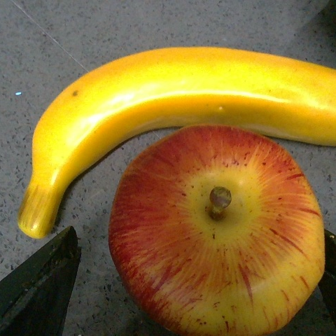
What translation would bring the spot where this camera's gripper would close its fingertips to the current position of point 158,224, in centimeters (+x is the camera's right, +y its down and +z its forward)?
(-1.0, -0.8, -2.6)

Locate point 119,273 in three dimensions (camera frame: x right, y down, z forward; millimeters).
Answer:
(-14, 31, 80)

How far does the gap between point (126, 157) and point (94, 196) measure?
0.028 metres

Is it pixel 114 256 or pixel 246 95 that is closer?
pixel 114 256

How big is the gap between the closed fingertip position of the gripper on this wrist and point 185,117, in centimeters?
6.6

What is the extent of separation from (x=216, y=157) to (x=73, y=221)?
3.64 inches

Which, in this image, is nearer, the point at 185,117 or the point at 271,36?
the point at 185,117

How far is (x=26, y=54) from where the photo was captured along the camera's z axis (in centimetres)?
20.7

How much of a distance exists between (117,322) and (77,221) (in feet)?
0.172

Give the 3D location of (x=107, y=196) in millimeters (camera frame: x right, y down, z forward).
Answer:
(-33, 15, 149)

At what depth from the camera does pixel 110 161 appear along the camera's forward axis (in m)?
0.159

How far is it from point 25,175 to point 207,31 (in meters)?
0.159

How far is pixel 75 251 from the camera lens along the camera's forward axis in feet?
0.298

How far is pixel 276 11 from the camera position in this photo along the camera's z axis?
0.705 ft

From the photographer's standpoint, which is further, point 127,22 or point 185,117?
point 127,22

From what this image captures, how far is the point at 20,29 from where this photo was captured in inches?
8.75

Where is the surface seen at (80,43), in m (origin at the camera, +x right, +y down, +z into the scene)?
(-0.066, -0.094, 0.209)

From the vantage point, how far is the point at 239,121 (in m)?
0.144

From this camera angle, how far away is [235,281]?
0.068 meters

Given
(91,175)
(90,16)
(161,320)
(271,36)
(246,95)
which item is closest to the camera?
(161,320)

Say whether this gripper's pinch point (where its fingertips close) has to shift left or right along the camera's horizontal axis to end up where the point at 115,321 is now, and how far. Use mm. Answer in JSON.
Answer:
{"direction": "left", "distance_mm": 30}

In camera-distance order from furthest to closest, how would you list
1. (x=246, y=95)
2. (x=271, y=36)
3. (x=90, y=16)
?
(x=90, y=16) > (x=271, y=36) > (x=246, y=95)

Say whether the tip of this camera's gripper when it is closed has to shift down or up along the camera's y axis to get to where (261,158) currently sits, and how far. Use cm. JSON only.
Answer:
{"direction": "up", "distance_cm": 2.6}

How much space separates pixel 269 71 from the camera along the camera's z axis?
0.135 m

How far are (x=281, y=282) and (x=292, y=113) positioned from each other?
91 millimetres

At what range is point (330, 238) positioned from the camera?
0.285 ft
